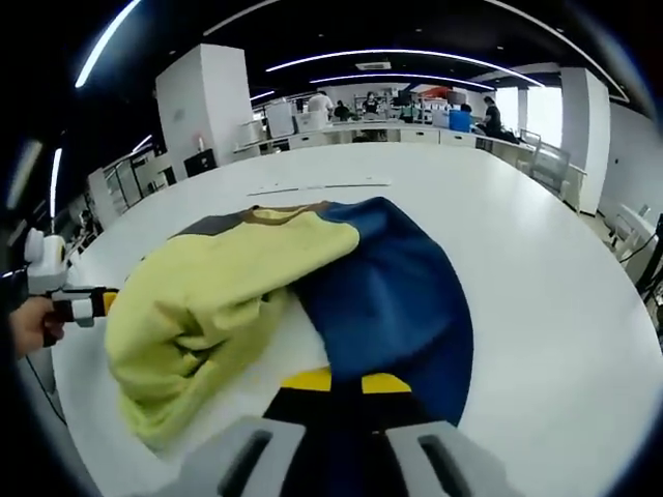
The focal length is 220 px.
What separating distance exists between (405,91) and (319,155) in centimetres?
552.0

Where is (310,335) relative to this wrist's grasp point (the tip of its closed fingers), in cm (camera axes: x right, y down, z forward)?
(-3.3, -0.8, 1.6)

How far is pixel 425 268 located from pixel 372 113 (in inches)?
228.29

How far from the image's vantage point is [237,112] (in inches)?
85.18

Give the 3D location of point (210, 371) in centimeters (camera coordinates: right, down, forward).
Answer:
(-8.5, 6.8, 11.2)

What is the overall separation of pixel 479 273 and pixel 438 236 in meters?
0.07

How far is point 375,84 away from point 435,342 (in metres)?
6.91

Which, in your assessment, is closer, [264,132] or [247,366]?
[247,366]

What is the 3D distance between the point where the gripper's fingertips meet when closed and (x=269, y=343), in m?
0.06

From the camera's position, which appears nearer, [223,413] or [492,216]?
[223,413]

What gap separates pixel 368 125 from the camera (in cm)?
207.6

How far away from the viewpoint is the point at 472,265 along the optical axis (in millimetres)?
179

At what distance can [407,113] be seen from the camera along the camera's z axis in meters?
4.27

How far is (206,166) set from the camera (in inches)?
79.89

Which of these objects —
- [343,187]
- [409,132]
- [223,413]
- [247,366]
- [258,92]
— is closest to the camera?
[223,413]

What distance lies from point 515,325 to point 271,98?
6938 mm

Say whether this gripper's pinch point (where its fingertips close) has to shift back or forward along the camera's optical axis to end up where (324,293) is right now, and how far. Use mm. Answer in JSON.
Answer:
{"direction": "forward", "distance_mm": 31}

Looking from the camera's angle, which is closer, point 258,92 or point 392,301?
point 392,301

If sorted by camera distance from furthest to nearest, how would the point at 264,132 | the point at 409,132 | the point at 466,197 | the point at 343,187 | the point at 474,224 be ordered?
the point at 264,132 → the point at 409,132 → the point at 343,187 → the point at 466,197 → the point at 474,224

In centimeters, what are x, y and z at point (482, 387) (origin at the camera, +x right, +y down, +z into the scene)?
(8.4, 7.2, 9.7)

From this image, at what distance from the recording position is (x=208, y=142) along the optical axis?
195.5 centimetres

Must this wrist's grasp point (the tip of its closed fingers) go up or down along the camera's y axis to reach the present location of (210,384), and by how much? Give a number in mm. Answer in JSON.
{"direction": "down", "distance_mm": 22}

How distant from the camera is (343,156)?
58.9 centimetres

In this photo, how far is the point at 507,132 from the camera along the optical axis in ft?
5.37

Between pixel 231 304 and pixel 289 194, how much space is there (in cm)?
30.6

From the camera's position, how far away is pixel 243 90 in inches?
83.90

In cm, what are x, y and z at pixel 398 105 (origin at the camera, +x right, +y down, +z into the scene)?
(142.6, -410.7, 429.0)
